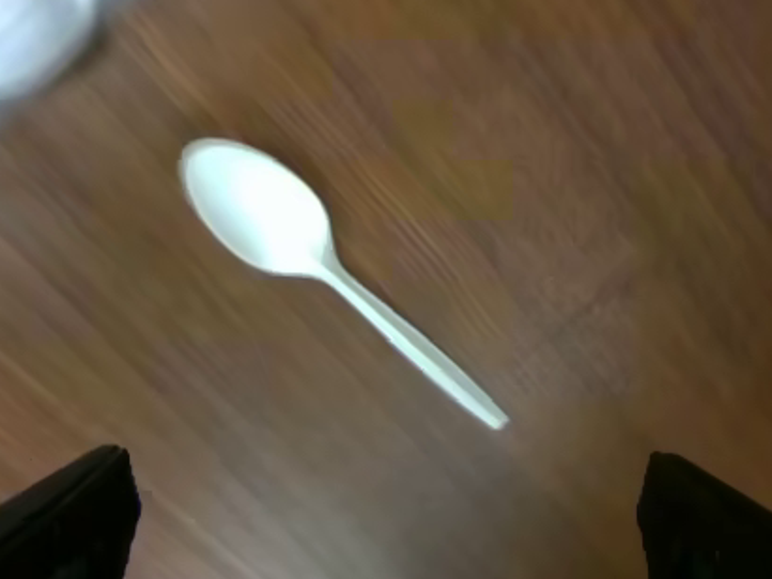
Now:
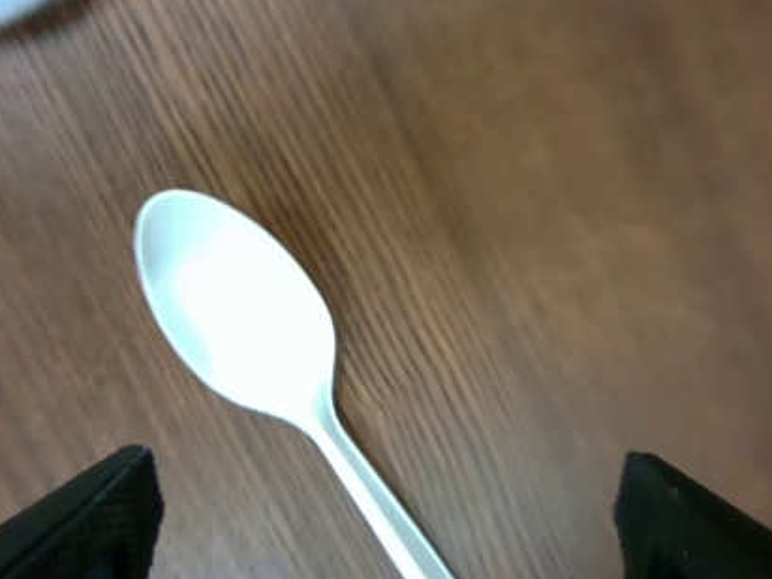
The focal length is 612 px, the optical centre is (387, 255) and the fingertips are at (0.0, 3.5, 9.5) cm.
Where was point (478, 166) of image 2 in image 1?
[387, 78]
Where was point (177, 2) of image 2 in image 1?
[164, 21]
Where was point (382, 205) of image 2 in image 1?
[333, 122]
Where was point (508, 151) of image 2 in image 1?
[408, 64]
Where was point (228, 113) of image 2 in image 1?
[214, 85]
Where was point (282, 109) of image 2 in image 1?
[249, 74]
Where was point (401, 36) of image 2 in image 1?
[314, 5]
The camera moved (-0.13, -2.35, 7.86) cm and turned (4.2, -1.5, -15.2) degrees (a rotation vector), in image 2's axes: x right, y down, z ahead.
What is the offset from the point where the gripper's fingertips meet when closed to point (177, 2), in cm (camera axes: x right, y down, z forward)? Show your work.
In image 1: (164, 21)
Lens distortion: small
Corrected for the turn = (164, 21) rotated by (-4.2, 1.5, 15.2) degrees = (248, 26)
Parallax in x = 248 - 177 = 71 px
Pixels from centre = 248 - 387 = -139 px
Depth = (focal length * move right - pixels from centre * move ahead) / parallax = (612 * (-0.13) - (-139) * 7.86) / 71 = (-79.56 - (-1092.54)) / 71 = 1012.98 / 71 = 14.3 cm
Right of the camera = (x - centre x) * depth / focal length = (177 - 387) * 14.3 / 612 = -4.9 cm
Down from the camera = (y - centre y) * depth / focal length = (2 - 255) * 14.3 / 612 = -5.9 cm
From the fingertips = (right, down, depth) - fingertips = (-4.9, -5.9, 14.3) - (0.0, 3.5, 9.5) = (-4.9, -9.4, 4.8) cm
Between the fingers? no
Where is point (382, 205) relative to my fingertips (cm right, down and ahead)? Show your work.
In image 1: (333, 122)
Lens distortion: small
Corrected for the turn = (333, 122) rotated by (-4.2, 1.5, 15.2) degrees = (380, 161)
Parallax in y = 161 - 205 = -44 px
Pixels from centre = 161 - 255 = -94 px
Depth = (focal length * move down - pixels from centre * move ahead) / parallax = (612 * (-2.35) - (-94) * 7.86) / (-44) = (-1438.2 - (-738.84)) / (-44) = -699.36 / (-44) = 15.9 cm
Right of the camera = (x - centre x) * depth / focal length = (382 - 387) * 15.9 / 612 = -0.1 cm
Down from the camera = (y - centre y) * depth / focal length = (205 - 255) * 15.9 / 612 = -1.3 cm
From the fingertips = (right, down, depth) - fingertips = (-0.1, -1.3, 15.9) - (0.0, 3.5, 9.5) = (-0.1, -4.8, 6.4) cm
Between the fingers? no
